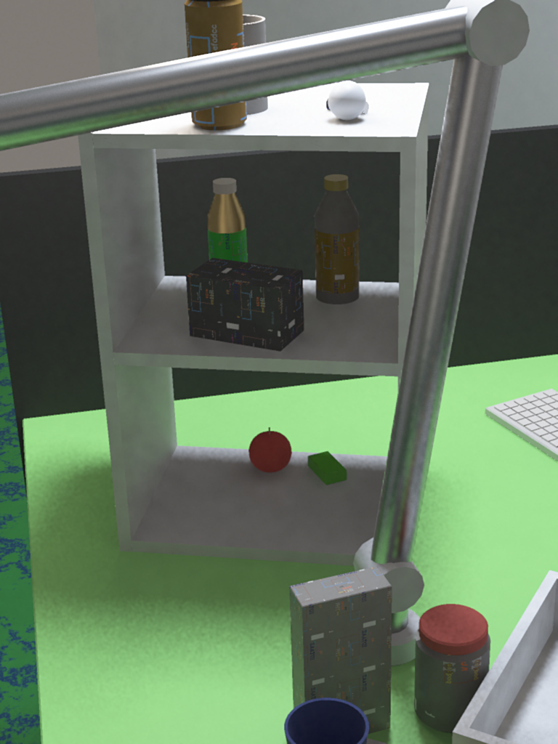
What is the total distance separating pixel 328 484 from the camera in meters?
1.727

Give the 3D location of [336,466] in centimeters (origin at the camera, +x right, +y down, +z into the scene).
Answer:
(7.9, 13.1, 173.6)

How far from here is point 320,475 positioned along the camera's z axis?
173.8cm

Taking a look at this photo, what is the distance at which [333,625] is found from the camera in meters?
1.224

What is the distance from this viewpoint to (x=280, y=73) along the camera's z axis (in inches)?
43.04

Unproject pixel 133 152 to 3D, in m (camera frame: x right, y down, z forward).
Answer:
(-0.181, -0.273, 1.551)

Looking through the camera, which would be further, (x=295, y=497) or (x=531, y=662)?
(x=295, y=497)

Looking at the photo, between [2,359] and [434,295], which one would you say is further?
[2,359]

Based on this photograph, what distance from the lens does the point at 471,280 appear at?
2.038m

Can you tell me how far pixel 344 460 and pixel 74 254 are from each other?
1.680ft

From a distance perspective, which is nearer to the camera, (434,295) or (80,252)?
(434,295)

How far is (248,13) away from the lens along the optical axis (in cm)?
489.8

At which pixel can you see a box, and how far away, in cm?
[245, 304], 148.2 cm

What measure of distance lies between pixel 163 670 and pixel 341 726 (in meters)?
0.269

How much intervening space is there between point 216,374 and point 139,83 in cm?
98.0

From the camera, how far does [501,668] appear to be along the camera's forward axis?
127.1 cm

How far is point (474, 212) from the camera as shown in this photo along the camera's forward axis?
1.214 m

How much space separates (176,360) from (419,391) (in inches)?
13.57
